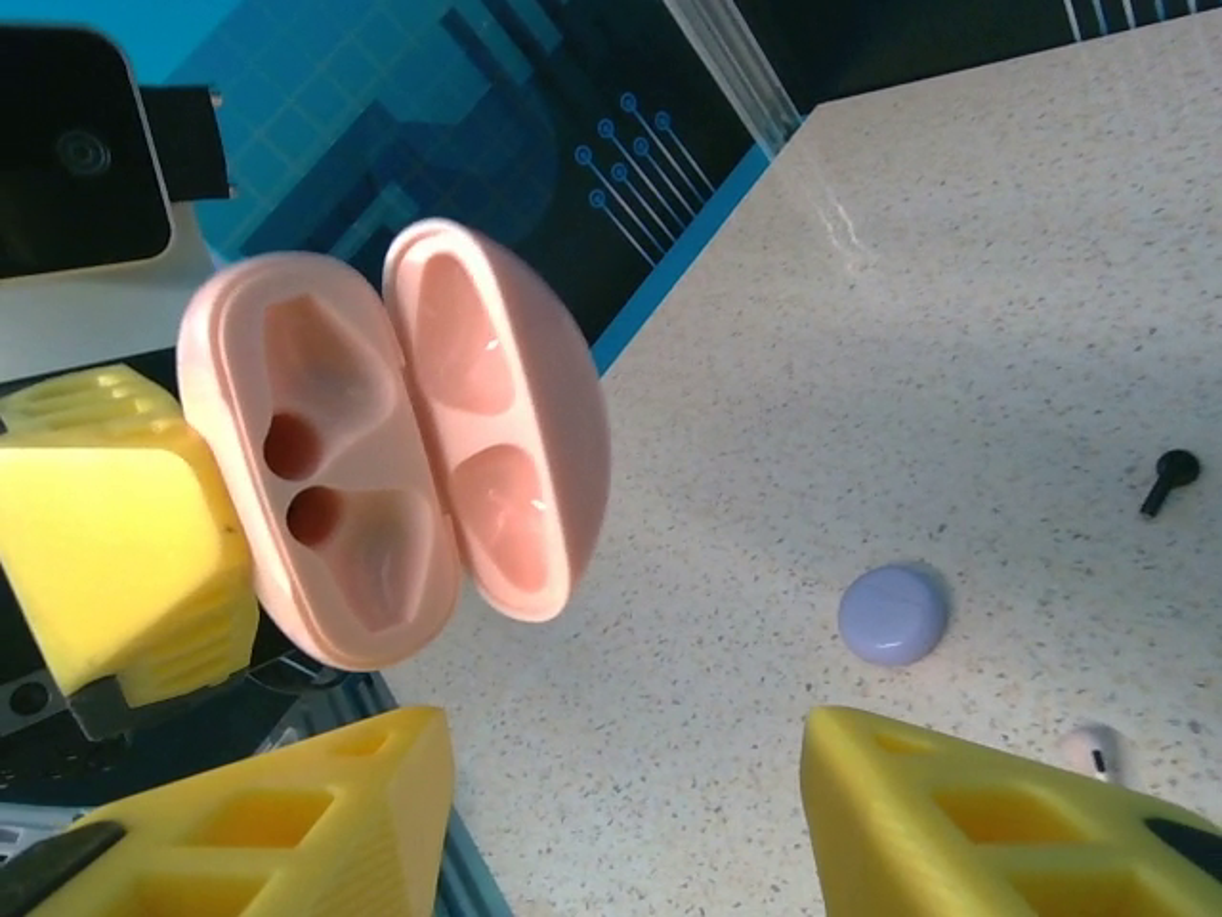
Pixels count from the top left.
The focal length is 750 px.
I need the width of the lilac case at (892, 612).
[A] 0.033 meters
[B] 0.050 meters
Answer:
B
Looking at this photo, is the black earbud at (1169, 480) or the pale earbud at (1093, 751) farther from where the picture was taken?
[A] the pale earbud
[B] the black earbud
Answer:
B
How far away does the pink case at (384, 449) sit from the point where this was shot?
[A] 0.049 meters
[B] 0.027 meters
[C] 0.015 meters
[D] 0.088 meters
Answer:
D
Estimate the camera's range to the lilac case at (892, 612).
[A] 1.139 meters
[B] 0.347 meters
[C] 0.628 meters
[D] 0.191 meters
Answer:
B
